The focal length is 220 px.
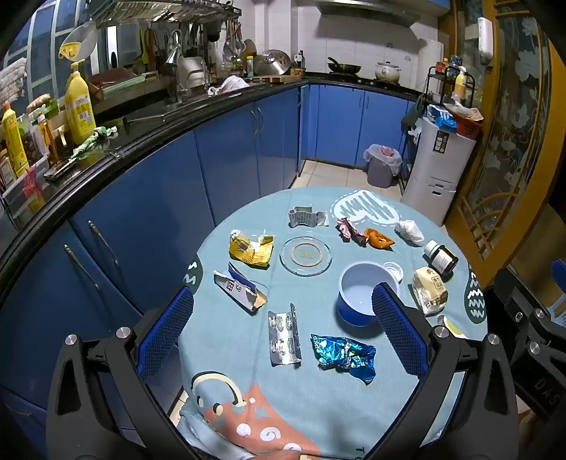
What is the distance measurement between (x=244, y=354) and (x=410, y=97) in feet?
6.242

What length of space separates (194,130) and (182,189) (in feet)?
0.522

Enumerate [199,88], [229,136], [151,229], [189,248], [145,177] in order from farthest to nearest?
[199,88]
[229,136]
[189,248]
[151,229]
[145,177]

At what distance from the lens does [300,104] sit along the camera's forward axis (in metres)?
1.359

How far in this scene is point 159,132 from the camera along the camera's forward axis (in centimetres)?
39.6

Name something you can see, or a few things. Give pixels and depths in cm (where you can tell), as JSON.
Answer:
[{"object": "silver blister pack", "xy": [283, 334], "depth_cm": 26.3}, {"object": "glass dish", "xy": [306, 255]}, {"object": "yellow wrapper", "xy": [251, 249], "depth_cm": 35.4}, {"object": "crumpled blue foil wrapper", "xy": [342, 354], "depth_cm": 22.5}, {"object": "light-blue cloth", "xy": [318, 396], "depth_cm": 19.9}, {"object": "torn box", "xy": [240, 289], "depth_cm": 29.2}]

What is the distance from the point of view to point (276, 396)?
20.0 cm

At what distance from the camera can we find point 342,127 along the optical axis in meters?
1.645

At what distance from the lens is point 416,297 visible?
0.287 meters

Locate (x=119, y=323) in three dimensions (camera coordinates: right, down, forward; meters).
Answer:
(-0.360, 0.213, 0.348)

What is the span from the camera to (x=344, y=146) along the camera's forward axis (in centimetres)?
175.6

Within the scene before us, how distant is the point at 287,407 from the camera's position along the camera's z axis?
0.621 feet

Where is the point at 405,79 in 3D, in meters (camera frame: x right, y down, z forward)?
(1.212, -1.441, 1.510)

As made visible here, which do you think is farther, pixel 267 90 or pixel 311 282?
pixel 267 90

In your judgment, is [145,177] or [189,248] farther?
[189,248]

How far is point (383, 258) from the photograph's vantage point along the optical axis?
36.0 centimetres

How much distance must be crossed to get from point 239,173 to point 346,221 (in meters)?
0.516

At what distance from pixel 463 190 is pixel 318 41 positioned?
1845 millimetres
